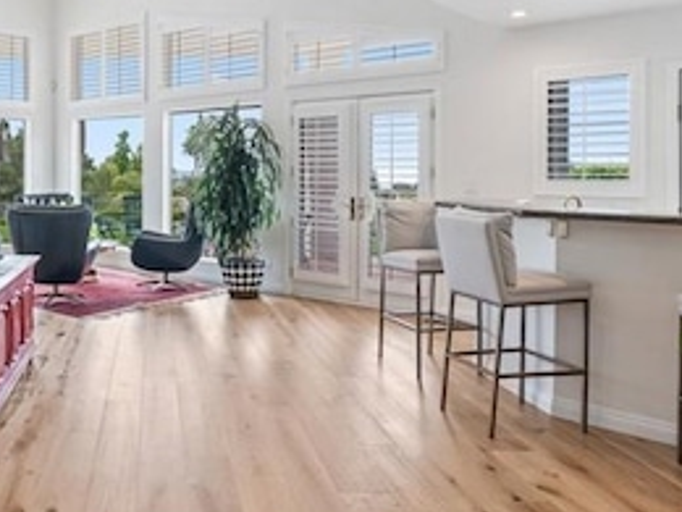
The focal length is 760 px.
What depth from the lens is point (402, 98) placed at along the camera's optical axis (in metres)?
7.22

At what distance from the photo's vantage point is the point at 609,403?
13.9 feet

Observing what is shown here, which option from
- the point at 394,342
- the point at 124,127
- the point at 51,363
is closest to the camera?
the point at 51,363

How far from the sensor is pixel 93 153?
351 inches

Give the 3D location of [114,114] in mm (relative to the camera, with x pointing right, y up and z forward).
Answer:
(-2693, 1677, 8612)

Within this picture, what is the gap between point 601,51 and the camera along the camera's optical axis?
6.30 m

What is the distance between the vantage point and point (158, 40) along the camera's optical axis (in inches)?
324

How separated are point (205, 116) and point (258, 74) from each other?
2.29 ft

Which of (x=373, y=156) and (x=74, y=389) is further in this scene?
(x=373, y=156)

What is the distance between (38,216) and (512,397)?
13.7 ft

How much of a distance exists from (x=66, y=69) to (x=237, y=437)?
661cm

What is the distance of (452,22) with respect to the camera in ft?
22.6

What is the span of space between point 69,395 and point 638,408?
2.85m

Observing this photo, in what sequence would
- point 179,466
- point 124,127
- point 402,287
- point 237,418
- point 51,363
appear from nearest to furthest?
point 179,466
point 237,418
point 51,363
point 402,287
point 124,127

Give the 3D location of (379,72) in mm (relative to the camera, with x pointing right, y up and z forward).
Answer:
(305, 1720, 7269)

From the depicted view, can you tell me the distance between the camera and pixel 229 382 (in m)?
4.62

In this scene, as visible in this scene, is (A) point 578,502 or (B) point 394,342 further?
(B) point 394,342

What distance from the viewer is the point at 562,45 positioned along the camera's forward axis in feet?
21.2

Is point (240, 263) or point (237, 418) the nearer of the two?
point (237, 418)

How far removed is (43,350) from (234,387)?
5.05 feet

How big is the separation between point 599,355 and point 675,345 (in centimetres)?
34

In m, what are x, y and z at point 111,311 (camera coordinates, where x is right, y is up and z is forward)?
(-2.03, -0.50, 6.50)

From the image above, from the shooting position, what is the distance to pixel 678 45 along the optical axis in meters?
6.06
